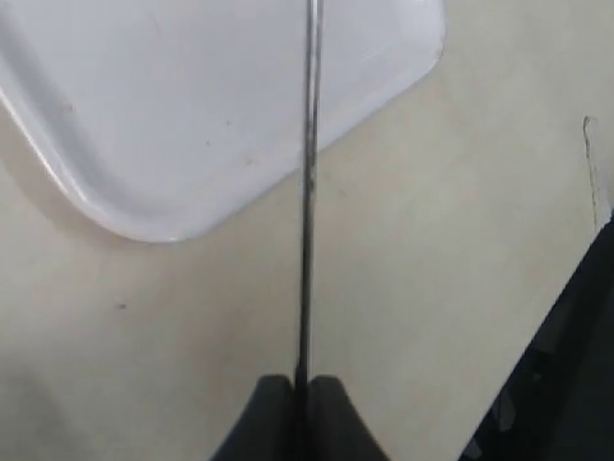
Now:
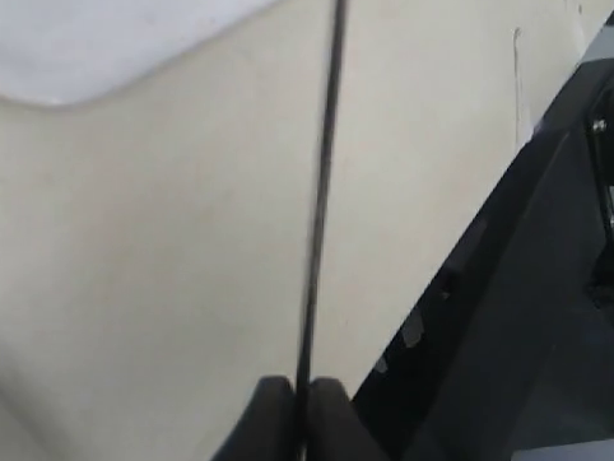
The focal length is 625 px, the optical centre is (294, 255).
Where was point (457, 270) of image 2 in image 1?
[548, 351]
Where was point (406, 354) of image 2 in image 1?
[500, 438]
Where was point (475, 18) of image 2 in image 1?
[542, 113]
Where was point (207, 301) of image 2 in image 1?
hidden
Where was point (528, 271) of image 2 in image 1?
out of view
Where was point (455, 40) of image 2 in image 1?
[523, 136]
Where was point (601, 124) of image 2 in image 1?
out of view
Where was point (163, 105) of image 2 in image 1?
[258, 228]
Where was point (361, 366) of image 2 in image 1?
[448, 455]
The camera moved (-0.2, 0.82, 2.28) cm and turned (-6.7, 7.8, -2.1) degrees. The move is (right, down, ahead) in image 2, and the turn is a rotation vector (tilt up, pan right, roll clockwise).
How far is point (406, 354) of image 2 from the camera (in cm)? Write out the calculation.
In image 1: (500, 438)
Lens distortion: small
Corrected for the turn = (500, 438) rotated by (6.7, -7.8, 2.1) degrees = (400, 362)
Parallax in y = 362 - 354 = 8 px, too small to triangulate
Estimated depth ≈ 42.6 cm
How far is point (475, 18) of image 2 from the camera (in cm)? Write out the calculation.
In image 1: (542, 113)
Lens distortion: small
Corrected for the turn = (542, 113) rotated by (6.7, -7.8, 2.1) degrees = (460, 50)
Parallax in y = 50 - 18 = 32 px
Pixels from centre = 50 - 255 = -205 px
Depth = (focal length * move down - pixels from centre * move ahead) / parallax = (625 * 0.82 - (-205) * 2.28) / 32 = (512.5 - (-467.4)) / 32 = 979.9 / 32 = 30.6 cm
